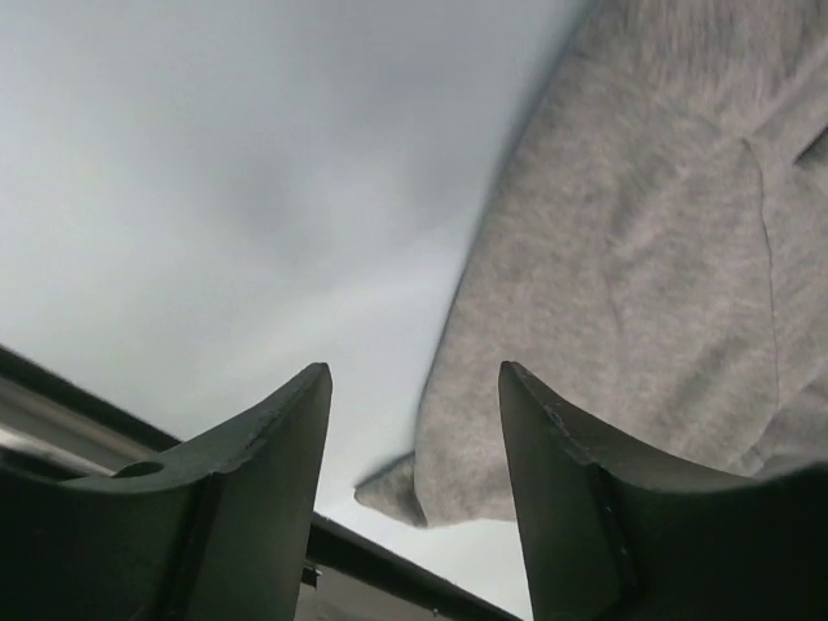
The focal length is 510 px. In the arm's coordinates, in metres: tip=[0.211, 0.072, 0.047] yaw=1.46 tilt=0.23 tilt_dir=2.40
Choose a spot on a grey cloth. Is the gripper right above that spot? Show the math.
Grey cloth: pixel (648, 268)
Going straight down, the gripper lands at: (391, 287)
Offset right in the picture ≈ 0.095 m
Offset up in the picture ≈ 0.003 m
Picture right, in the arm's axes = (cos(yaw), sin(yaw)) = (cos(1.46), sin(1.46)) = (0.111, 0.994)
Picture up, in the arm's axes = (-sin(yaw), cos(yaw)) = (-0.994, 0.111)
Move = offset right × picture right + offset up × picture up = 0.095 × (0.111, 0.994) + 0.003 × (-0.994, 0.111) = (0.008, 0.095) m
Goal = tip + move = (0.211, 0.072) + (0.008, 0.095) = (0.219, 0.167) m
Length of the move = √(0.008² + 0.095²) = 0.095 m
Lined up (within 0.02 m)? 0.095 ≥ 0.02, so no
